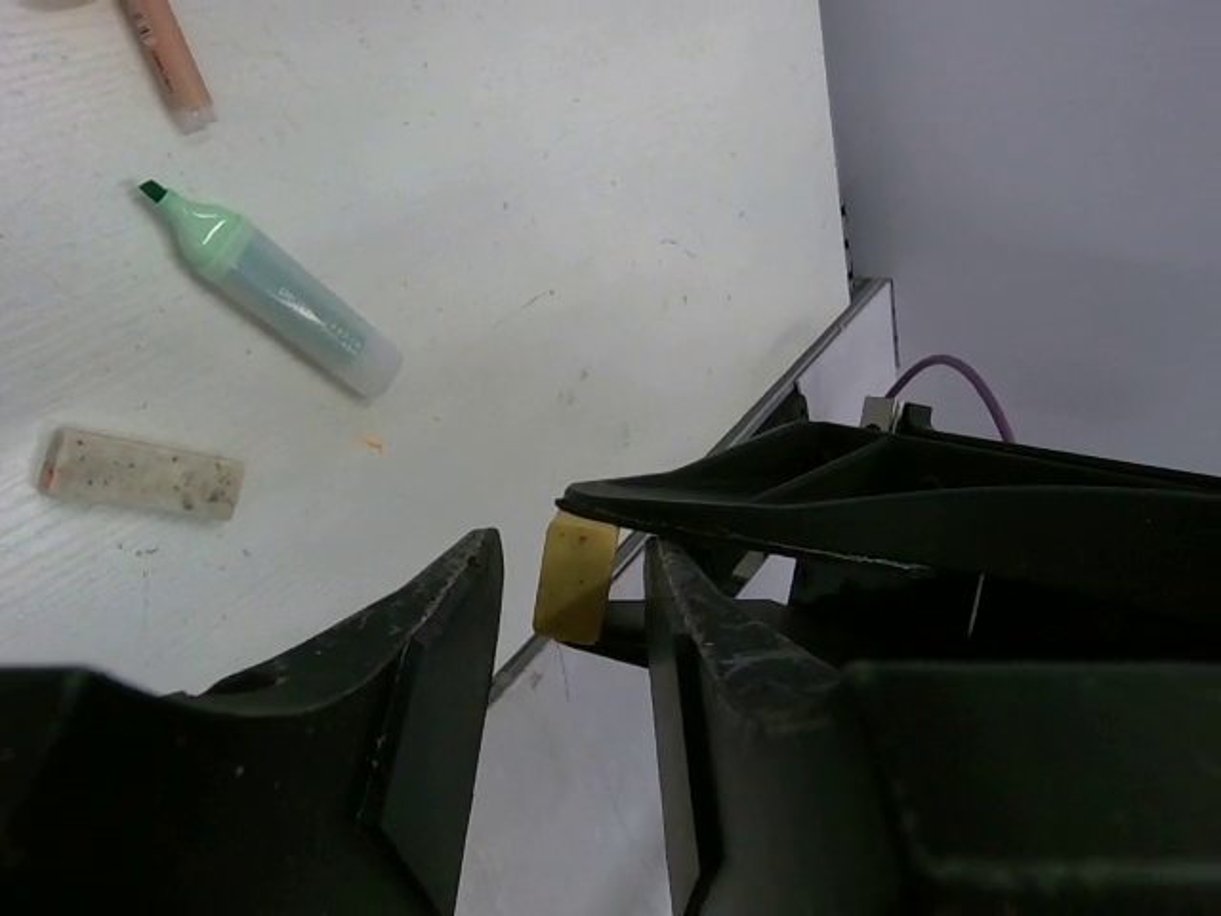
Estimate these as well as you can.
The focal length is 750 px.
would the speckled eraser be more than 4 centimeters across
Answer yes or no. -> No
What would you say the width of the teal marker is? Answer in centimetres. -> 2.2 centimeters
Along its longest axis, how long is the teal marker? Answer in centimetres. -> Looks like 10.3 centimeters.
